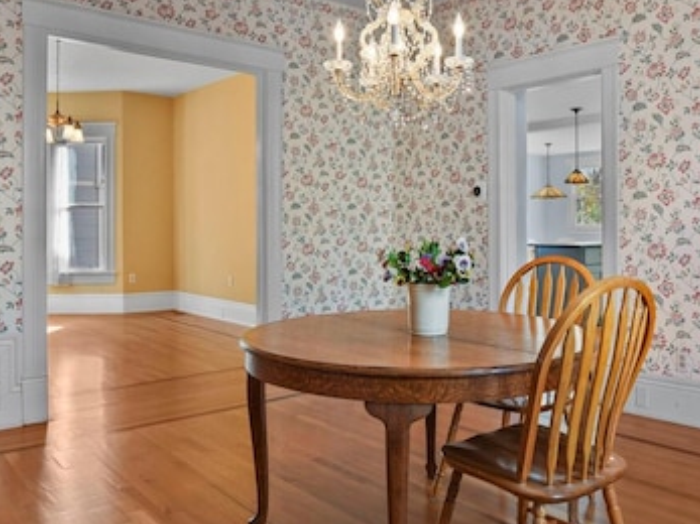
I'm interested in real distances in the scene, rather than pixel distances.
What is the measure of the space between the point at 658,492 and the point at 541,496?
1303 mm

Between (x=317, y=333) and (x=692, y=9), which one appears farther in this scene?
(x=692, y=9)

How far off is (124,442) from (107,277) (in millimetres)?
5287

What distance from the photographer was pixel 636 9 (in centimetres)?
362

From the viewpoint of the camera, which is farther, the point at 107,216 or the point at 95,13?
the point at 107,216

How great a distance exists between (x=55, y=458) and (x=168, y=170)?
5.89 meters

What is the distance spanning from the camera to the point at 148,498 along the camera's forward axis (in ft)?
8.80

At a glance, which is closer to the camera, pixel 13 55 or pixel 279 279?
pixel 13 55

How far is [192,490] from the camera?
9.02ft

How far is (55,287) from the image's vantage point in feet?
27.2

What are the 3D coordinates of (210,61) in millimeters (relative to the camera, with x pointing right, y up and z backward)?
(-927, 1357, -4391)

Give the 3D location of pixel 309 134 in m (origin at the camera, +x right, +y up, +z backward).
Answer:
(-0.29, 0.97, -4.87)

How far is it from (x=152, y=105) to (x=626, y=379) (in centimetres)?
782

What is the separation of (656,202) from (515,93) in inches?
55.2

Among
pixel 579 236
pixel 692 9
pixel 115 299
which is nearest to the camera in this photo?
pixel 692 9

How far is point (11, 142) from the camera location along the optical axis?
369cm

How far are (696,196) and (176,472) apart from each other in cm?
299

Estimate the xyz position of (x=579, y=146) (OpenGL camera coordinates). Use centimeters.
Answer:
(415, 209, -1129)

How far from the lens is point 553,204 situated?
41.9 feet

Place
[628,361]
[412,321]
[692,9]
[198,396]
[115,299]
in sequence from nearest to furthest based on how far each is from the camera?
[628,361], [412,321], [692,9], [198,396], [115,299]

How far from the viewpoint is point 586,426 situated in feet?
5.54

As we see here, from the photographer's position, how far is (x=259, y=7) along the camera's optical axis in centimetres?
455

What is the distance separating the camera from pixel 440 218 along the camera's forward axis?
4985 mm
